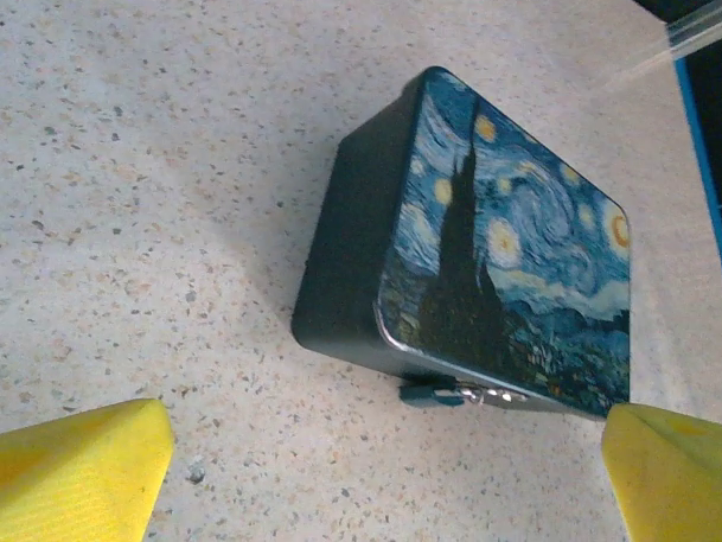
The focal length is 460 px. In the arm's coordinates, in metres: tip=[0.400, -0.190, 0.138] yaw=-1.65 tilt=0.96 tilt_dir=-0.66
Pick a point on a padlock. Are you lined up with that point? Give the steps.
Padlock: at (457, 391)
Where the gripper would land if lowered vertically: (201, 406)
Gap right in the picture ≈ 0.109 m
Gap up in the picture ≈ 0.007 m
Picture right, in the arm's axes = (cos(yaw), sin(yaw)) = (cos(-1.65), sin(-1.65)) = (-0.079, -0.997)
Picture up, in the arm's axes = (-sin(yaw), cos(yaw)) = (0.997, -0.079)
Move = gap right × picture right + gap up × picture up = 0.109 × (-0.079, -0.997) + 0.007 × (0.997, -0.079) = (-0.002, -0.109) m
Target = tip + move = (0.400, -0.190) + (-0.002, -0.109) = (0.398, -0.299) m
Distance to move = √((-0.002)² + (-0.109)²) = 0.109 m
Lined up (within 0.02 m)? 0.109 ≥ 0.02, so no
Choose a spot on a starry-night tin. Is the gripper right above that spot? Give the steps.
Starry-night tin: at (510, 246)
Where the gripper would land if lowered vertically: (201, 406)
Gap right in the picture ≈ 0.108 m
Gap up in the picture ≈ 0.071 m
Picture right, in the arm's axes = (cos(yaw), sin(yaw)) = (cos(-1.65), sin(-1.65)) = (-0.079, -0.997)
Picture up, in the arm's axes = (-sin(yaw), cos(yaw)) = (0.997, -0.079)
Move = gap right × picture right + gap up × picture up = 0.108 × (-0.079, -0.997) + 0.071 × (0.997, -0.079) = (0.062, -0.113) m
Target = tip + move = (0.400, -0.190) + (0.062, -0.113) = (0.462, -0.303) m
Distance to move = √(0.062² + (-0.113)²) = 0.129 m
Lined up (within 0.02 m)? 0.129 ≥ 0.02, so no
